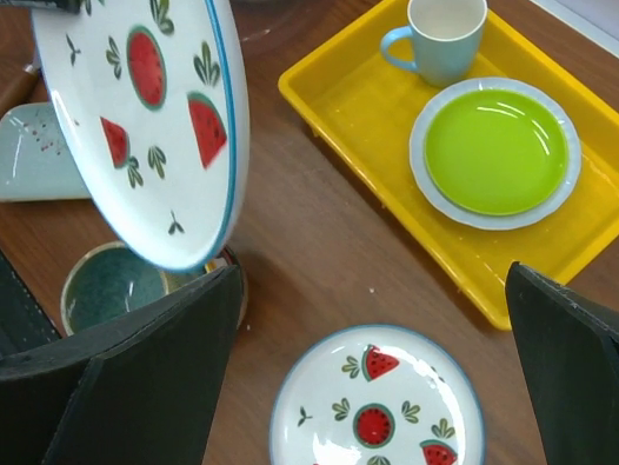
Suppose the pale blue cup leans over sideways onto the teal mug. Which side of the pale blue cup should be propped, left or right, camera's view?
left
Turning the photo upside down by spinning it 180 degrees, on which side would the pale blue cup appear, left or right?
left
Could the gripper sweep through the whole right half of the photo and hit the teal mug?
no
